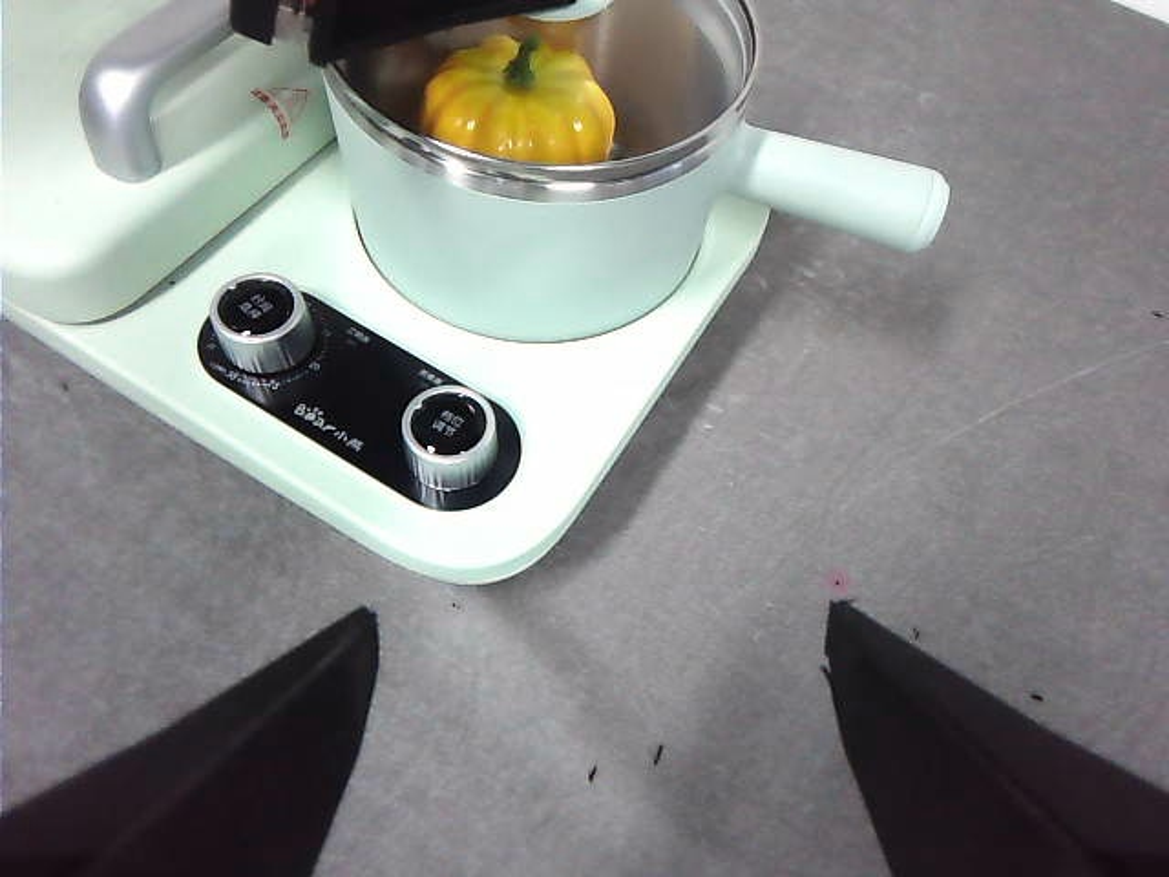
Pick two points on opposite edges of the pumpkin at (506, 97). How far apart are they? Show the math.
Real size ≈ 7.7 cm
Opposite edges: (424, 90), (612, 106)
Size in the image = √((612 − 424)² + (106 − 90)²) = 189 px
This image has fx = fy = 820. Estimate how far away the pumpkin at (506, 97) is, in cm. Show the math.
Depth = focal length × real size / size in the image = 820 × 7.7 / 189 = 33.4 cm
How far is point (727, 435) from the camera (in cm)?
39.1
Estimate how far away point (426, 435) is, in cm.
28.7
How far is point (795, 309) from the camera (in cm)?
43.5
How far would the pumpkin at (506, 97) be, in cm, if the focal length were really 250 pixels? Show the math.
Depth = focal length × real size / size in the image = 250 × 7.7 / 189 = 10.2 cm
